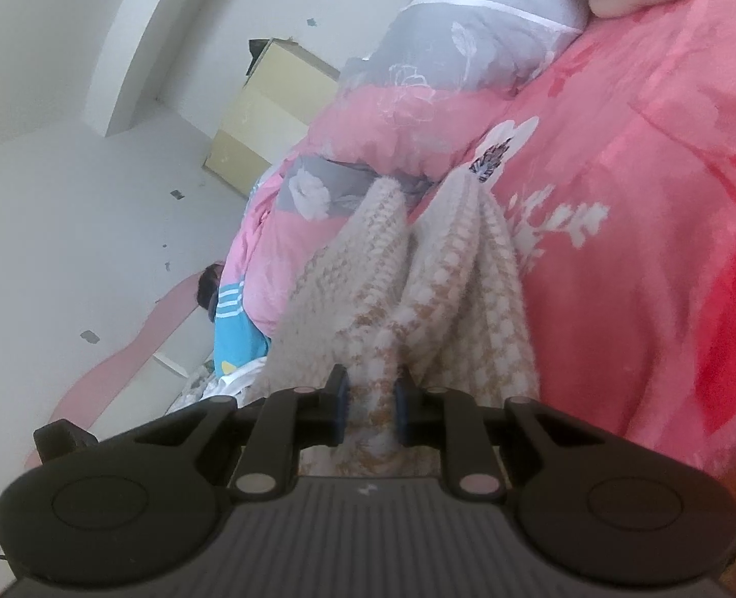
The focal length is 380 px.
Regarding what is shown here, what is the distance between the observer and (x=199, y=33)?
7.799ft

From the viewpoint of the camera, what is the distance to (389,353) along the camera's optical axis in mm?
116

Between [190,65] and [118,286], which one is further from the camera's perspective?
[190,65]

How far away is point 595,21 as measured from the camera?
0.400m

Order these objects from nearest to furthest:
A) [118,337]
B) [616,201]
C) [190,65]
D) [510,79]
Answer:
[616,201] < [510,79] < [118,337] < [190,65]

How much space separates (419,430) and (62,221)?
2.346m

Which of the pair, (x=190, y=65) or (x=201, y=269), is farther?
(x=190, y=65)

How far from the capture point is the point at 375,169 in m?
0.685

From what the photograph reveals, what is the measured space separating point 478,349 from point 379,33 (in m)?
2.790

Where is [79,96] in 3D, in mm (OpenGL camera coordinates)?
(-2232, 1538, -1978)

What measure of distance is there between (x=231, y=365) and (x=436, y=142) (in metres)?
0.730

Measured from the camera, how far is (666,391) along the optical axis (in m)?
0.090

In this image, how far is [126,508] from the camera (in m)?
0.044

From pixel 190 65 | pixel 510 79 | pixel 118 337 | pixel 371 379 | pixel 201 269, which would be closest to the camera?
pixel 371 379

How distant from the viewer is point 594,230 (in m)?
0.164

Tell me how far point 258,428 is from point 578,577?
0.064 metres

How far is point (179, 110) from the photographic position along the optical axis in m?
2.860

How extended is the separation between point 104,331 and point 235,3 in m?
2.593

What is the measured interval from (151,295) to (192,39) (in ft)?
7.580

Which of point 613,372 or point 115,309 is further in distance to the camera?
point 115,309

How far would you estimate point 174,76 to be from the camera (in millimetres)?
2644

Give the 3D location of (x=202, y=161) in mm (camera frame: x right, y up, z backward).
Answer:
(-1334, 1106, -2725)

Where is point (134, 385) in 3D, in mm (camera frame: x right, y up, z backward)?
(-938, -351, -1299)
